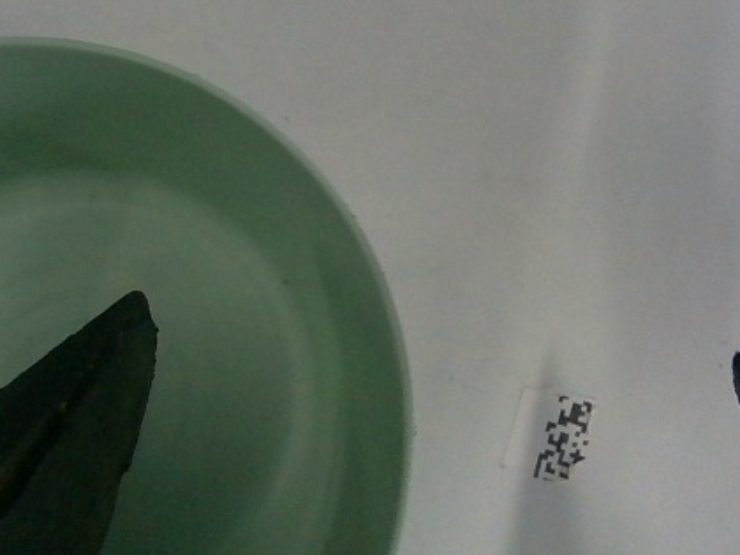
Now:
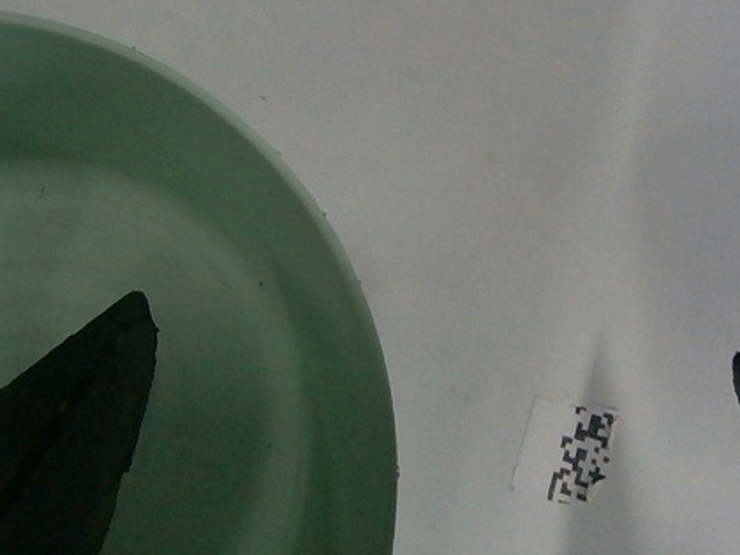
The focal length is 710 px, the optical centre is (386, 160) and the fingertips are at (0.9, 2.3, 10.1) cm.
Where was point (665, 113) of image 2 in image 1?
[626, 122]
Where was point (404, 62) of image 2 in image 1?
[407, 80]
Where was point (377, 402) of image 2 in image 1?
[398, 387]
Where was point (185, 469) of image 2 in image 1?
[215, 448]
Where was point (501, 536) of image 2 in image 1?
[493, 509]
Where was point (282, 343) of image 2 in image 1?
[303, 335]
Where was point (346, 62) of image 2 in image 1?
[358, 82]
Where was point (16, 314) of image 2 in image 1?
[69, 305]
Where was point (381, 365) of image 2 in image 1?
[402, 353]
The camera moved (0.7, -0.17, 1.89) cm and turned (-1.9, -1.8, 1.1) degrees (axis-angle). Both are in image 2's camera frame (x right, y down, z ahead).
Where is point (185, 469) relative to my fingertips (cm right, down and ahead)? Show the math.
Match in image 1: (215, 448)
Lens distortion: small
Corrected for the turn = (215, 448) rotated by (1.9, 1.8, -1.1) degrees = (246, 422)
Shift in x = 246 − 185 = 61 px
Pixels from centre = 246 − 386 = -140 px
Depth = (focal length × move right − pixels from centre × move ahead) ÷ shift = (710 × 0.7 − (-140) × 1.89) ÷ 61 = (497 − (-264.6)) ÷ 61 = 761.6 ÷ 61 = 12.5 cm
Right of the camera = (x − centre x) × depth ÷ focal length = (185 − 386) × 12.5 ÷ 710 = -3.5 cm
Down from the camera = (y − centre y) × depth ÷ focal length = (469 − 160) × 12.5 ÷ 710 = 5.4 cm
Offset = (right, down, depth) − fingertips = (-3.5, 5.4, 12.5) − (0.9, 2.3, 10.1) = (-4.4, 3.1, 2.4) cm
Is that point where the fingertips would close? no
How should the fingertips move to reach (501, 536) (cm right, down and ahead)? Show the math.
Match in image 1: (493, 509)
Lens distortion: small
Corrected for the turn = (493, 509) rotated by (1.9, 1.8, -1.1) degrees = (520, 480)
Shift in y = 480 − 536 = -56 px
Pixels from centre = 480 − 160 = 320 px
Depth = (focal length × move down − pixels from centre × move ahead) ÷ shift = (710 × (-0.17) − 320 × 1.89) ÷ (-56) = (-120.7 − 604.8) ÷ (-56) = -725.5 ÷ (-56) = 13.0 cm
Right of the camera = (x − centre x) × depth ÷ focal length = (501 − 386) × 13.0 ÷ 710 = 2.1 cm
Down from the camera = (y − centre y) × depth ÷ focal length = (536 − 160) × 13.0 ÷ 710 = 6.9 cm
Offset = (right, down, depth) − fingertips = (2.1, 6.9, 13.0) − (0.9, 2.3, 10.1) = (1.2, 4.6, 2.9) cm
Is that point where the fingertips would close? no
